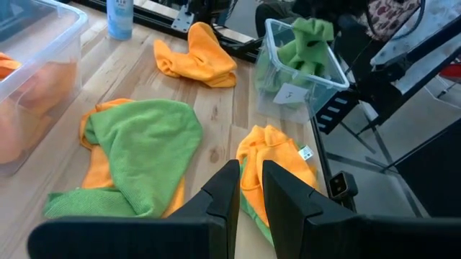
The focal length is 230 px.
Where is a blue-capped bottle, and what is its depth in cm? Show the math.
Pixel: (116, 11)
Edges: (108, 20), (132, 20)
Size in pixels = 132 − 108 = 24 px
True size ≈ 5.7 cm
Distance from the camera = focal length × true size / size in pixels = 230 × 5.7 / 24 = 54.6 cm
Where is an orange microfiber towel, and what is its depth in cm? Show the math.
Pixel: (205, 65)
Edges: (167, 75), (223, 50)
Size in pixels = √((223 − 167)² + (75 − 50)²) = 61 px
True size ≈ 16.1 cm
Distance from the camera = focal length × true size / size in pixels = 230 × 16.1 / 61 = 60.7 cm
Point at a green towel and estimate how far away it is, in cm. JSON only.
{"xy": [146, 132], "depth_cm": 39.9}
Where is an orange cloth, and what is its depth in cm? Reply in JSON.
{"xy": [98, 180], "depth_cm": 34.5}
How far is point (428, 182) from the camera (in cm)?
187.1
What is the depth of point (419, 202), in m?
1.95
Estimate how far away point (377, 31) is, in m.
2.84
